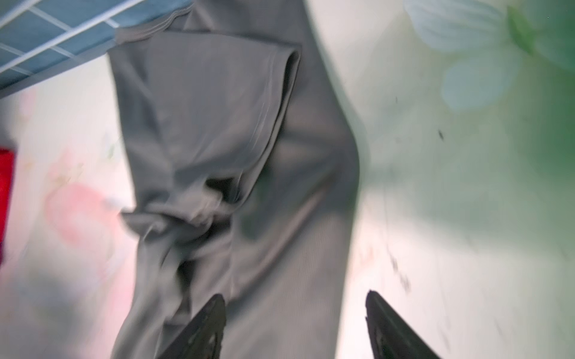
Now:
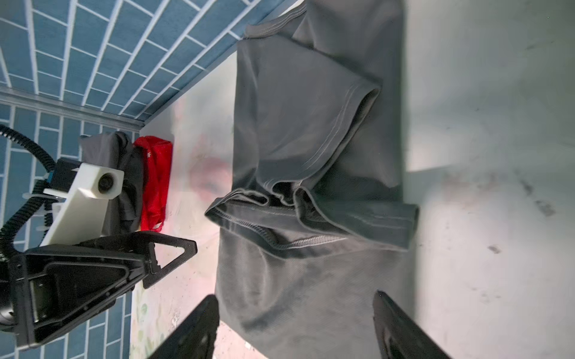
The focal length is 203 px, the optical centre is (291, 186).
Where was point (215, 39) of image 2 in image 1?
[84, 24]
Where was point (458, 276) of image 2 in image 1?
[344, 339]
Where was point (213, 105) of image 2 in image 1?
[82, 113]
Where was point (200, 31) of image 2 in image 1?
[53, 8]
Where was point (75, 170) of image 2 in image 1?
moved
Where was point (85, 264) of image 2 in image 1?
out of view
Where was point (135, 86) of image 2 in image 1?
out of view
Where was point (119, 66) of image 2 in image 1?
out of view
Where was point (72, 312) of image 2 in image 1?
moved
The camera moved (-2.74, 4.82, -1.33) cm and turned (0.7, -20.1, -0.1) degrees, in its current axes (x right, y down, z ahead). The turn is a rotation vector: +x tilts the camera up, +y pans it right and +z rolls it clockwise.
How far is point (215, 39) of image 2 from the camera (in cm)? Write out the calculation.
Same point in image 1: (84, 24)
Lens distortion: small, but non-square pixels can throw off triangulation
Depth by eye ~ 35.3 cm
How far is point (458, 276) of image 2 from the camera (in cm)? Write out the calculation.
Same point in image 1: (344, 339)
Lens distortion: small, but non-square pixels can throw off triangulation
Depth by eye ~ 13.6 cm
